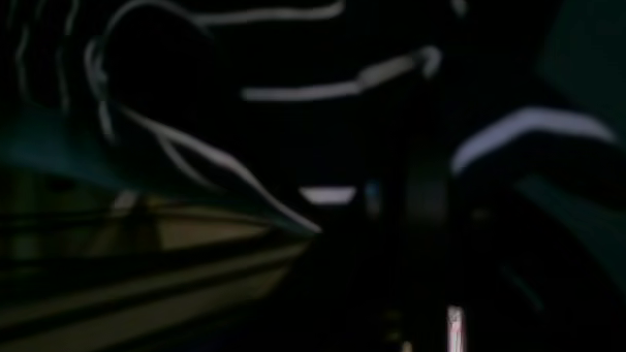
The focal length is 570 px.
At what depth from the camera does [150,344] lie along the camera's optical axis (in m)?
0.391

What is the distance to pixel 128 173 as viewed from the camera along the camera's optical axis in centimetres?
29.0

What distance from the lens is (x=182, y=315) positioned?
406mm

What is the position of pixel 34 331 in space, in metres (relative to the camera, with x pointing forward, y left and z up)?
(0.341, 0.144, -0.085)

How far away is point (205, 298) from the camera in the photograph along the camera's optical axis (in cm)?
41.7

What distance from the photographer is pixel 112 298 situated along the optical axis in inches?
14.57

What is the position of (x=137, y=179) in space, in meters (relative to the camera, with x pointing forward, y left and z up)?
(0.286, 0.077, -0.002)

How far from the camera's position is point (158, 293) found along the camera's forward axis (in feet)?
1.284

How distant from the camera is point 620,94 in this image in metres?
0.149

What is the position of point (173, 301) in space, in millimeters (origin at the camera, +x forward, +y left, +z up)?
(400, 88, -84)

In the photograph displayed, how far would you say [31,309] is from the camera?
1.111 feet

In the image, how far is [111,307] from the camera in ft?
1.211
